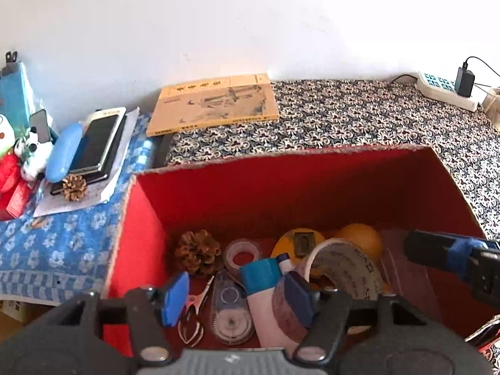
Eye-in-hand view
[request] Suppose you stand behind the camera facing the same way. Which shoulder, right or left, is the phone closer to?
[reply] left
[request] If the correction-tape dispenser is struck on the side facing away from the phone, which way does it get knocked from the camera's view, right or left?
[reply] left
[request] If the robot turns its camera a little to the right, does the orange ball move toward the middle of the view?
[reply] yes
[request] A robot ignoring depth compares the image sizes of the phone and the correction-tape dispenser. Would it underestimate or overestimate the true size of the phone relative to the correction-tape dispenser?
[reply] underestimate
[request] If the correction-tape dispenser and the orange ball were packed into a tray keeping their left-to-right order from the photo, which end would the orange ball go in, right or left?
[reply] right
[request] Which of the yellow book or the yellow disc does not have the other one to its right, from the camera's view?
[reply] the yellow disc
